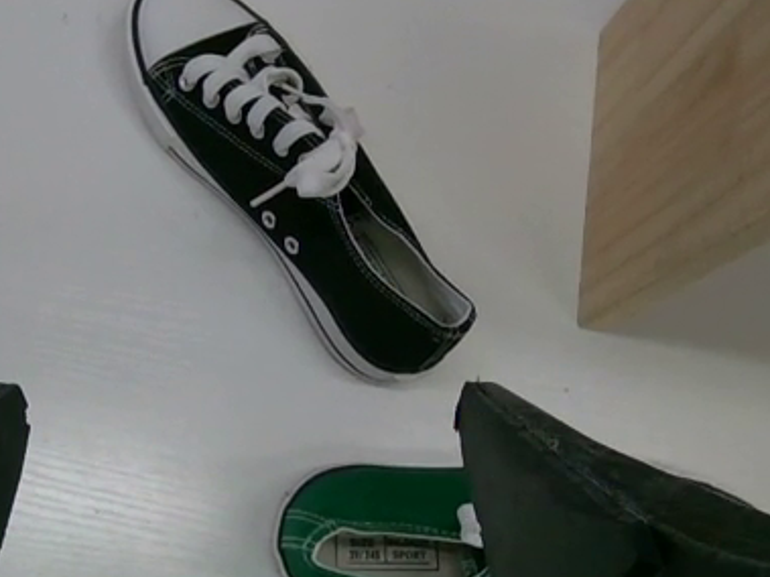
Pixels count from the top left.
- If a scanner read the photo column by column starting from the left, which would it reach first: the black shoe located at x=236, y=106 or the green shoe located at x=372, y=537?
- The black shoe
- Is pulling the green shoe located at x=372, y=537 to the right in the photo a way to move it away from the black shoe located at x=236, y=106?
- Yes
